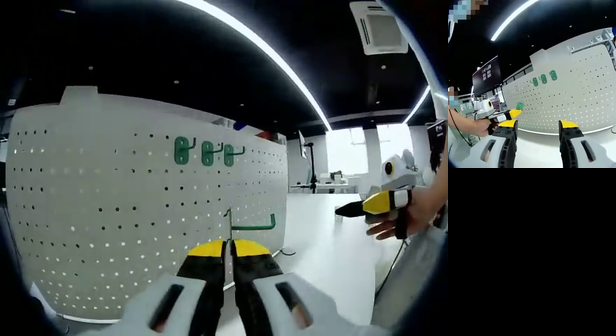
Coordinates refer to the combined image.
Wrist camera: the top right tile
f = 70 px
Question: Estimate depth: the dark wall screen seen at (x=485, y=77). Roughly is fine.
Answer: 779 millimetres

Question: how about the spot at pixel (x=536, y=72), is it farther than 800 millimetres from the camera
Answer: no

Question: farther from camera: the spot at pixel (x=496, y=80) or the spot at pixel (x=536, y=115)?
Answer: the spot at pixel (x=496, y=80)

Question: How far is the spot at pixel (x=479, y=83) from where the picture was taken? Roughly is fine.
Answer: 811 millimetres

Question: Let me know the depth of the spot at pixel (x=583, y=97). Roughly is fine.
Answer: 240 millimetres

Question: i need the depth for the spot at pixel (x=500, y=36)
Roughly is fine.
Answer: 1801 millimetres

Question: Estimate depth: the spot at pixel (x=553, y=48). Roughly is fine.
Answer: 2683 millimetres

